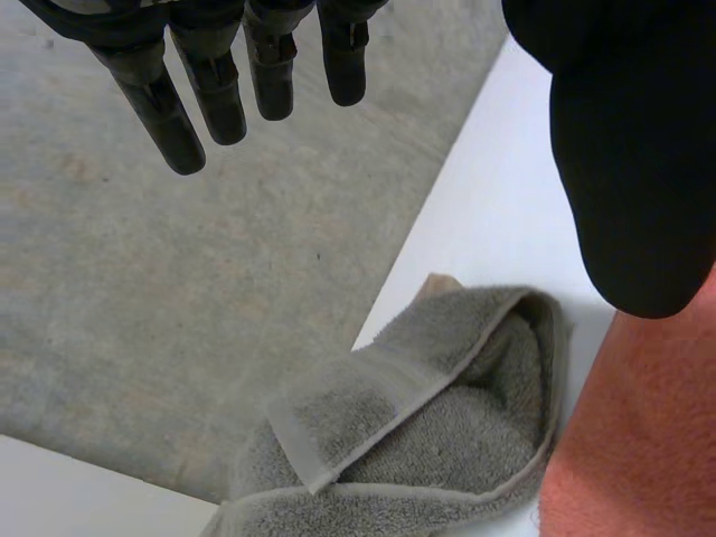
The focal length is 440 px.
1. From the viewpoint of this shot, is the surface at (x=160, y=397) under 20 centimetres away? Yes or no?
no
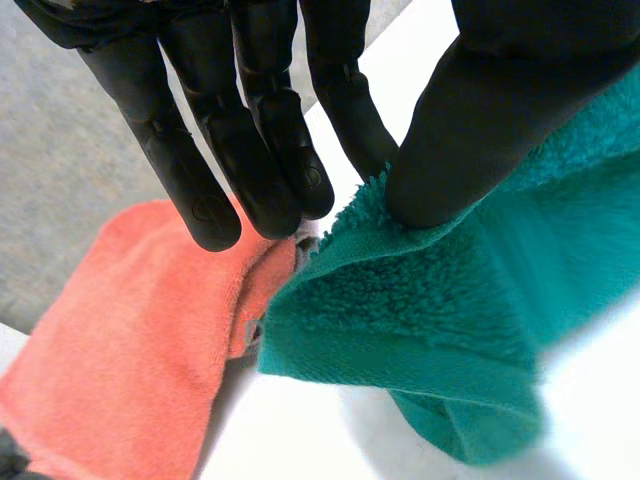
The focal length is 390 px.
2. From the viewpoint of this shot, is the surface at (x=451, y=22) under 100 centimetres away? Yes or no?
yes
